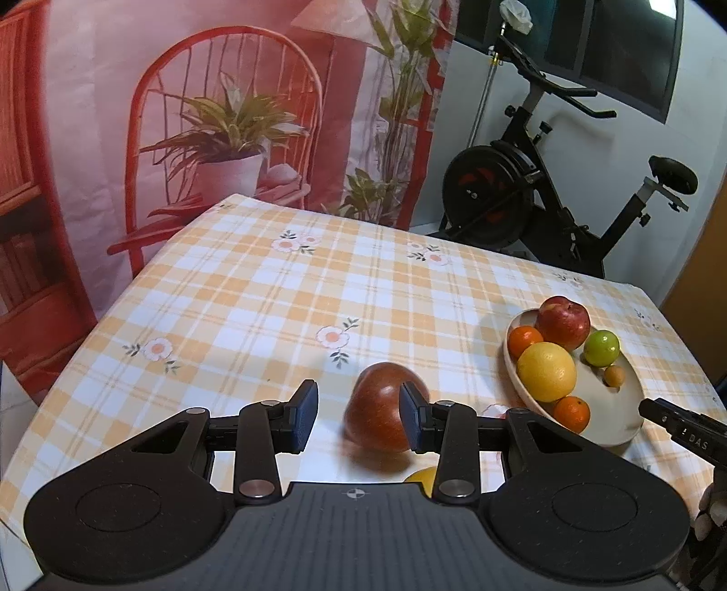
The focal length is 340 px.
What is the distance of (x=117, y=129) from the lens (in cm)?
35.1

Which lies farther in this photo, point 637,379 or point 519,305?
point 519,305

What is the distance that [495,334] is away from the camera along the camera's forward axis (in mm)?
361

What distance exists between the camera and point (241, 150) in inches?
21.42

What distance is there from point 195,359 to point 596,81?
1851 millimetres

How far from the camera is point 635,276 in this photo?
110.3 centimetres

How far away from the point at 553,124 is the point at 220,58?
1.461 meters

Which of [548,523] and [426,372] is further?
[426,372]

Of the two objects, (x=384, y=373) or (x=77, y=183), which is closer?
(x=384, y=373)

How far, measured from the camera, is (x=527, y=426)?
0.082 m

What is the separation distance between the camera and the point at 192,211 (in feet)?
1.781

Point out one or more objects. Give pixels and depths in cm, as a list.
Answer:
- plate (629, 400): 28.2 cm
- red chair (135, 238): 47.8 cm
- brown-red apple (377, 414): 20.3 cm

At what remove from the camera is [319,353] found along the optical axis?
1.000 feet

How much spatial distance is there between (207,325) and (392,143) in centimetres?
77.4

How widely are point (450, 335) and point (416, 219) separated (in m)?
1.437

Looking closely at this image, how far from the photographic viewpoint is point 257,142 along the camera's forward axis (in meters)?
0.561

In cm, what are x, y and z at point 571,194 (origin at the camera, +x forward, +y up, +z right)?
(125.5, 51.5, 98.4)

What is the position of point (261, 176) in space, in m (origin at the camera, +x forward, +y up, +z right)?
(0.614, 0.256, -0.184)
